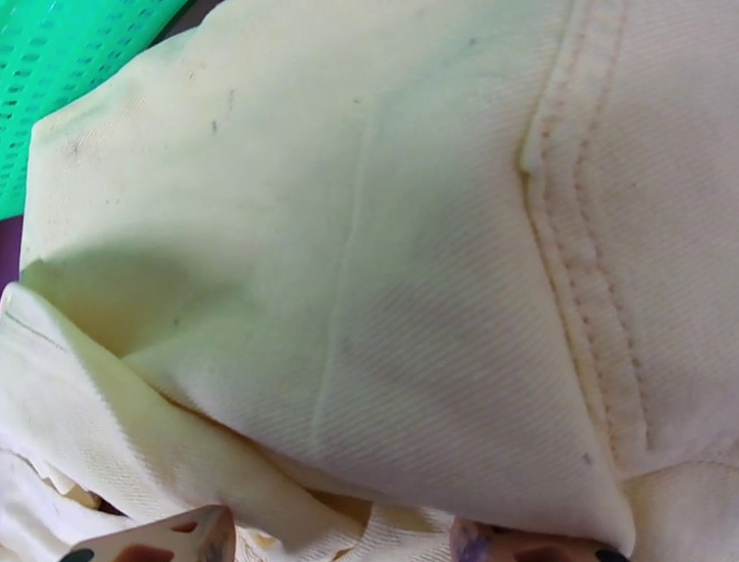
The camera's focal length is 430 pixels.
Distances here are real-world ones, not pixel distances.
The segment joining point [225, 450] and point [479, 441] has a length of six centimetres.
In camera coordinates, point [323, 9] has a depth of nine centimetres.
Of the two, point [552, 467] and point [281, 95], the one nearest the camera is point [552, 467].
Between point [226, 114] and point [632, 344], the greater distance from the camera belongs to point [226, 114].
